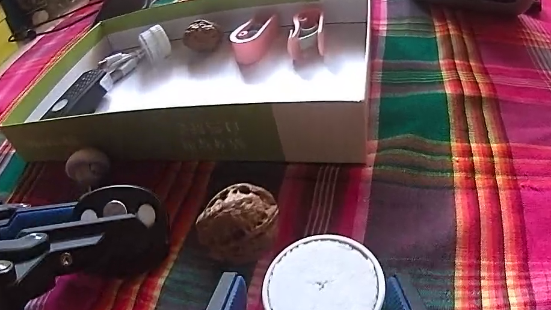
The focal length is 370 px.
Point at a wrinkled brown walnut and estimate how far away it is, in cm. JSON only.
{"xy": [236, 226], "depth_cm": 12.7}
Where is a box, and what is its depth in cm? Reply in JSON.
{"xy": [183, 106], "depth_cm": 15.3}
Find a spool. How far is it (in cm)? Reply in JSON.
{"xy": [323, 289], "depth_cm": 9.9}
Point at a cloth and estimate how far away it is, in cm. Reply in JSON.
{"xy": [550, 194], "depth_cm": 14.2}
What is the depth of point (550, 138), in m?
0.16
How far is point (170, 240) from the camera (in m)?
0.15
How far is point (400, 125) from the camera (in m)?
0.18
